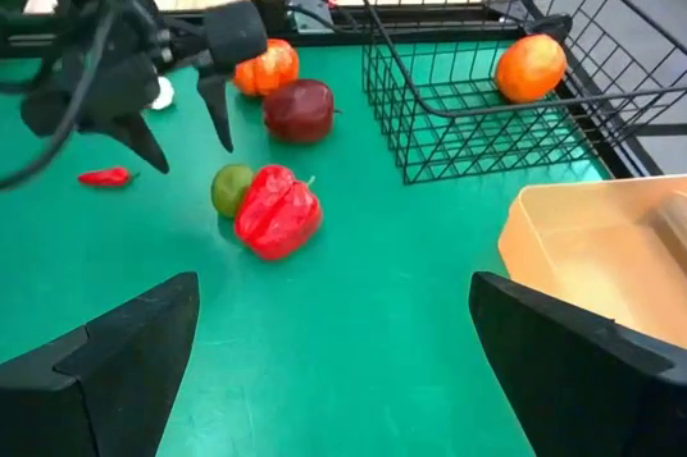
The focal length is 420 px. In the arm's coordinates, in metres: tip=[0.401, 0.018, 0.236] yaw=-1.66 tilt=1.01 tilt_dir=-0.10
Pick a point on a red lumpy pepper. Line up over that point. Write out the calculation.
Red lumpy pepper: at (280, 209)
Where the gripper would land: (316, 449)
Offset right in the picture: about -0.030 m
Offset up in the picture: about 0.172 m
Picture right, in the arm's axes = (cos(yaw), sin(yaw)) = (cos(-1.66), sin(-1.66)) = (-0.089, -0.996)
Picture up, in the arm's axes = (-sin(yaw), cos(yaw)) = (0.996, -0.089)
Move = offset right * picture right + offset up * picture up = -0.030 * (-0.089, -0.996) + 0.172 * (0.996, -0.089) = (0.174, 0.015) m
New position = tip + move = (0.401, 0.018) + (0.174, 0.015) = (0.575, 0.033) m
Length of the move = sqrt(0.174^2 + 0.015^2) = 0.175 m
Lined up already (within 0.02 m)? 0.175 >= 0.02, so no
